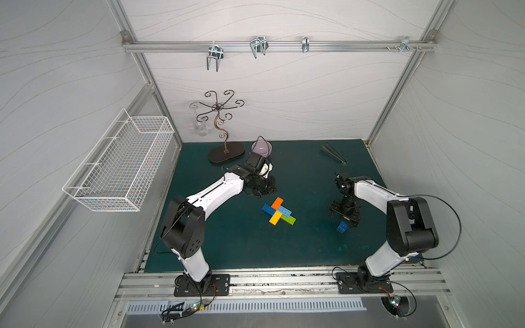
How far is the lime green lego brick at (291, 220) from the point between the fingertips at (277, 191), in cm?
16.2
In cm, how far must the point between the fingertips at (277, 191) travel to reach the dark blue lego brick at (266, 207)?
12.8
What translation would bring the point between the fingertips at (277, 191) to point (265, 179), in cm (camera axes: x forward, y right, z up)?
-7.1, -4.8, 6.0
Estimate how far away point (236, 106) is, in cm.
92.5
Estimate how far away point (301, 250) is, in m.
0.842
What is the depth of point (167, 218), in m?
0.482
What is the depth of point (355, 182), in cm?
68.2
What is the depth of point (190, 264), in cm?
54.7
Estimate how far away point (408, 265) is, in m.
0.815
